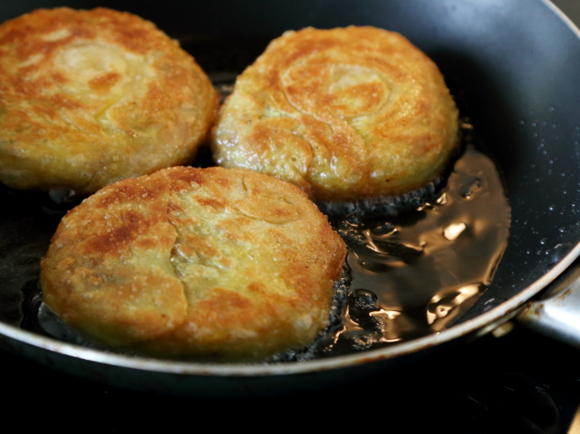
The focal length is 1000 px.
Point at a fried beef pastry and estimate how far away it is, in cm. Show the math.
Pixel: (194, 265)
Edge pixels: (43, 265), (343, 263)
Size in the image = √((343 - 43)² + (265 - 263)²) = 300 px
Physical size ≈ 10.3 cm
Distance from the camera = focal length · physical size / size in the image = 1000 · 10.3 / 300 = 34.3 cm
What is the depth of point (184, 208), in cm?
36.2
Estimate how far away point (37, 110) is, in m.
0.399
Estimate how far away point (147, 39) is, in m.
0.438
